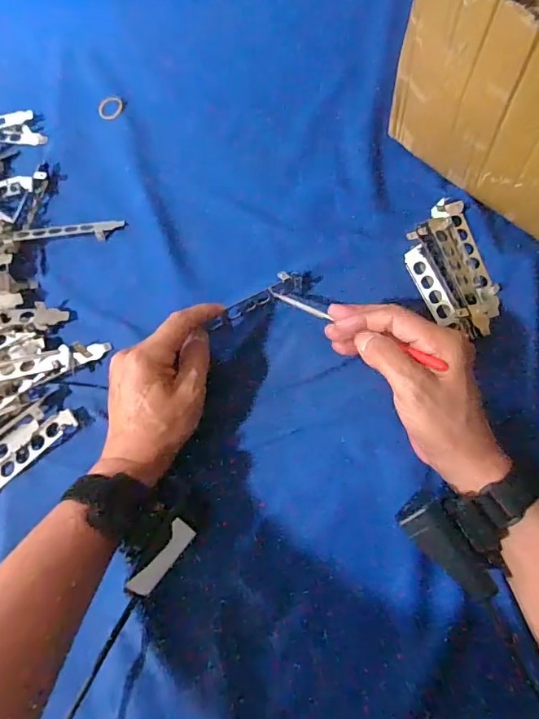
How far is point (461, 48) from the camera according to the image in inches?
12.26

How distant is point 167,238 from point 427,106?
28.0 centimetres

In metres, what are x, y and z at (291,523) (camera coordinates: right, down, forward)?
(0.021, 0.125, 0.379)

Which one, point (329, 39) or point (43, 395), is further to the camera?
point (329, 39)

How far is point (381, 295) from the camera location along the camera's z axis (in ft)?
1.389

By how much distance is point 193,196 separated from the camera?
482mm

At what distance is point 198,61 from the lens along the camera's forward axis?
22.05 inches

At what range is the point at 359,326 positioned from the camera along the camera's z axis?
1.118 ft

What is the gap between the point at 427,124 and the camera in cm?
40.0

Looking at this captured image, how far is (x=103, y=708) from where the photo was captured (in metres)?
0.359

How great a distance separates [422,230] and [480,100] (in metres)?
0.119

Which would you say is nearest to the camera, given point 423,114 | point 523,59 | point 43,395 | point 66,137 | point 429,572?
point 523,59

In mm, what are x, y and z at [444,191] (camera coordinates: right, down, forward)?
(176, -170, 433)

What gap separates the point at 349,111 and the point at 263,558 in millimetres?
453

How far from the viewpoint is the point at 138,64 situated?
22.41 inches

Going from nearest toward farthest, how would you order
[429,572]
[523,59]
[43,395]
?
[523,59] < [429,572] < [43,395]

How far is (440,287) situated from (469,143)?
0.416 feet

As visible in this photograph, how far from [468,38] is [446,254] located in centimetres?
17.4

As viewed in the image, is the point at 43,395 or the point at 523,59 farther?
the point at 43,395

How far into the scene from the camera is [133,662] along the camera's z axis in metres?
0.364

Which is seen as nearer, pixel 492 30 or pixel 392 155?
pixel 492 30

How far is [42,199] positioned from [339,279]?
1.088 ft

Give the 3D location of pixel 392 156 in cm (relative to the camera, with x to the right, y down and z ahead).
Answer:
(13.2, -21.8, 46.2)
